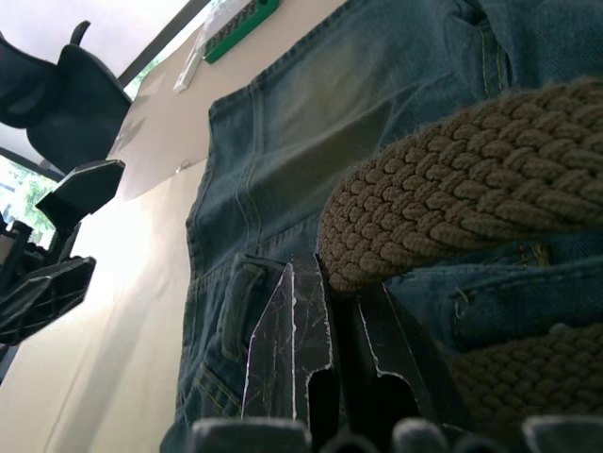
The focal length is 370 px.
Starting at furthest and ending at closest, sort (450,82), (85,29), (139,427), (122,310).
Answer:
1. (85,29)
2. (122,310)
3. (139,427)
4. (450,82)

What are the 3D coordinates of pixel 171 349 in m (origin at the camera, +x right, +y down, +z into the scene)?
(-0.106, 0.099, 0.290)

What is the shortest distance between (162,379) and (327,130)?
22.5 cm

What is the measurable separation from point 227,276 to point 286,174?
0.09 meters

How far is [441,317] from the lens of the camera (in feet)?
0.43

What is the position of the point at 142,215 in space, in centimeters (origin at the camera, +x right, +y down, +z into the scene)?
(-20.7, -1.2, 46.5)

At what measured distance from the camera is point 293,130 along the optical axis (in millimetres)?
299

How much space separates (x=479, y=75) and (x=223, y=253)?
20.5 cm

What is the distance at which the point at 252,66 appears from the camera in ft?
1.43

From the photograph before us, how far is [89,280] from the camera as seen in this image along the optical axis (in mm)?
185

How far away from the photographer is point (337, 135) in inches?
9.36

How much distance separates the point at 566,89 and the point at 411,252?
0.04 m

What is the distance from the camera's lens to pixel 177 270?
1.120ft

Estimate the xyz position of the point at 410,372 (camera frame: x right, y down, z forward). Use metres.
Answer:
(0.017, 0.023, 0.058)

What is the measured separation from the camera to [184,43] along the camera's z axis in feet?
2.37

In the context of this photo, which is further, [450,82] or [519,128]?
[450,82]

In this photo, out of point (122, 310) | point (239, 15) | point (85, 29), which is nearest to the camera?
point (122, 310)

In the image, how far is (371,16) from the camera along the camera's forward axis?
11.17 inches

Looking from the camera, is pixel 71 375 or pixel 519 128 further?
pixel 71 375

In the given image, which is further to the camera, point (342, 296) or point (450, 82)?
point (450, 82)

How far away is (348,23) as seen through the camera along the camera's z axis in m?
0.31

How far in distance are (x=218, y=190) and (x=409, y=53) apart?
192mm

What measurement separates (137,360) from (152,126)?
1.408 ft
